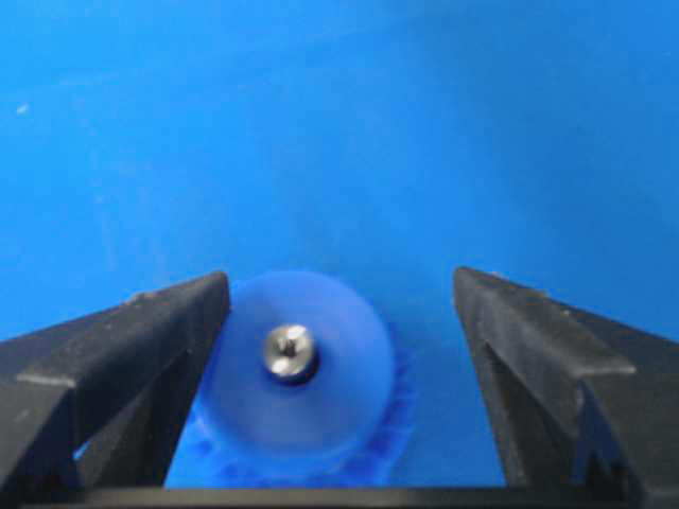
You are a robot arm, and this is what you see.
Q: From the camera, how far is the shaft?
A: It's roughly 0.156 m from the lens.
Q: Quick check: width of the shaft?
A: Looks like 0.012 m.
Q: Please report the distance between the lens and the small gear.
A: 0.154 m from the camera.
